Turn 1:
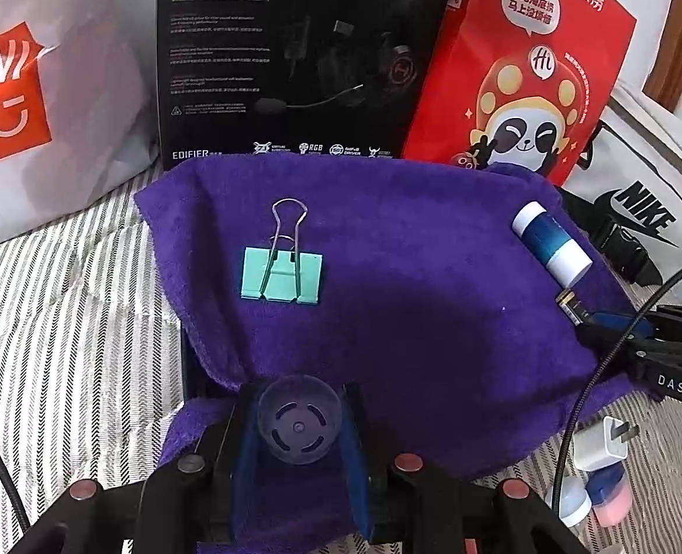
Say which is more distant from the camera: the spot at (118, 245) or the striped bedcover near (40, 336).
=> The spot at (118, 245).
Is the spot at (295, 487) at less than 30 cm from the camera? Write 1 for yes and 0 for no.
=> 1
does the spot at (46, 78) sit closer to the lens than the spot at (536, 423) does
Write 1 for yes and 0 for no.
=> 1
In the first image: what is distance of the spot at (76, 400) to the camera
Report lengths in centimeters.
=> 13.0 cm.
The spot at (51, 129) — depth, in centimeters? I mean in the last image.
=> It's 13.8 cm away.
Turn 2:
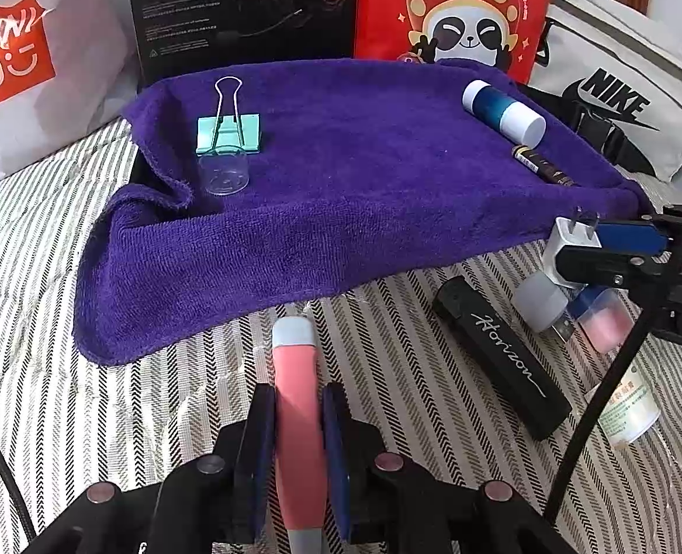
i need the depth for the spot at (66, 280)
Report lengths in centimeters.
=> It's roughly 14.8 cm from the lens.
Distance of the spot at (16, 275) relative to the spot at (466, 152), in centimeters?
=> It comes to 31.5 cm.
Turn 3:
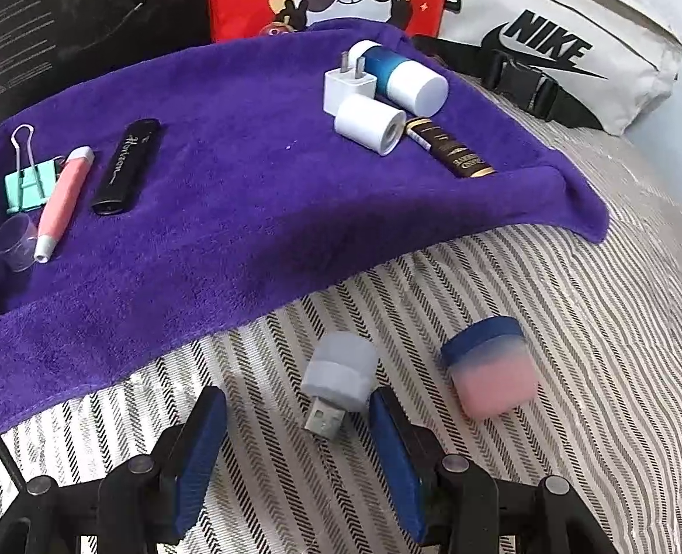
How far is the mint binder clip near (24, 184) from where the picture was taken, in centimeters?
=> Approximately 14.8 cm.
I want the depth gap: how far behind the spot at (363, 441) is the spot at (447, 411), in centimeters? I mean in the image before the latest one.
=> Depth difference is 4.2 cm.
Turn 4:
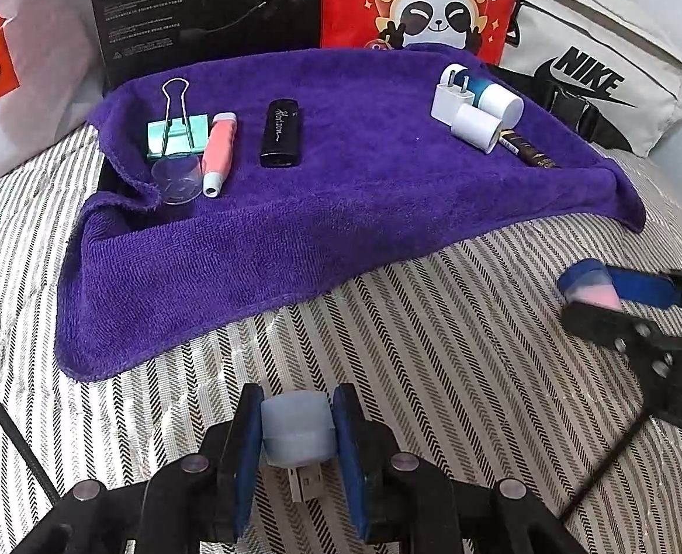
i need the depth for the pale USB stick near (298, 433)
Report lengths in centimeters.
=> It's about 9.7 cm away.
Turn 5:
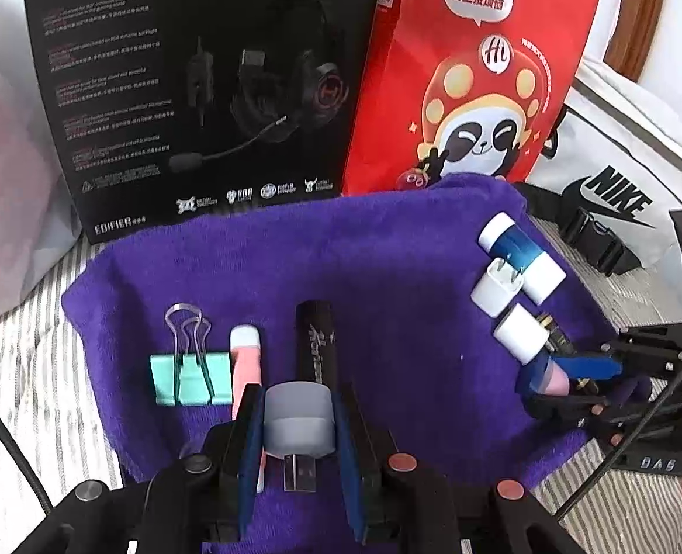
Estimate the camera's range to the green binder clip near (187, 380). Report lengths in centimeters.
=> 16.1 cm, roughly.
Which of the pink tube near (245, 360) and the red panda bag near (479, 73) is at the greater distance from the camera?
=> The more distant is the red panda bag.
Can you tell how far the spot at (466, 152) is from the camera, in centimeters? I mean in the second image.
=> Its depth is about 24.6 cm.
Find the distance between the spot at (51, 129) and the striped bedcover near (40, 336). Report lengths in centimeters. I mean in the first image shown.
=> Roughly 11.8 cm in a straight line.
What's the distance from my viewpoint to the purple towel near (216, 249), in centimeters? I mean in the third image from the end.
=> 11.0 cm.
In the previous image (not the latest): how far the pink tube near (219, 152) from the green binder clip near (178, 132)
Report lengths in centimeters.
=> Just about 4.0 cm.
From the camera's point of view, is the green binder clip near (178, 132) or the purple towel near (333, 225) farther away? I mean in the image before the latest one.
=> The green binder clip, by depth.
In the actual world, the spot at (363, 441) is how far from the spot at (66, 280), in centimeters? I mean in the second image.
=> roughly 16.8 cm
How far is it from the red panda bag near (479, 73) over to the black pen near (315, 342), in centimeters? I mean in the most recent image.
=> I'd say 23.5 cm.
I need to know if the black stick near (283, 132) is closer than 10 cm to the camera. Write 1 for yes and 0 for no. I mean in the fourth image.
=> 0
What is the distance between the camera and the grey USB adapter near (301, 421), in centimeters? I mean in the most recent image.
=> The depth is 9.9 cm.
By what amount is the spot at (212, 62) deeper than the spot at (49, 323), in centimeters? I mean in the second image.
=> 14.9 cm.
